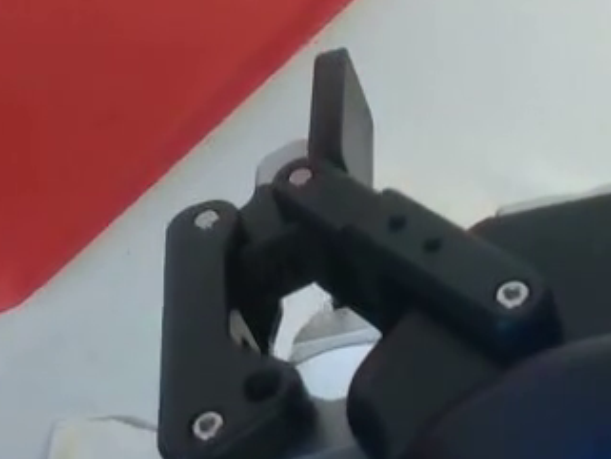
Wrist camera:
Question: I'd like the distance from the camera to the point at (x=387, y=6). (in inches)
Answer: roughly 21.1 inches

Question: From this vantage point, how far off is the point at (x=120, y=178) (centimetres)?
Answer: roughly 61.4 centimetres

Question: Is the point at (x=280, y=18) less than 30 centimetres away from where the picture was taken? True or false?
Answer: false

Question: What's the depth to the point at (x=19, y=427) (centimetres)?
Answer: roughly 79.3 centimetres

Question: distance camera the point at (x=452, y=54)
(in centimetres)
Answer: roughly 55.9 centimetres

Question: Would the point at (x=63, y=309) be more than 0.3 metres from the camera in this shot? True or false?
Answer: true

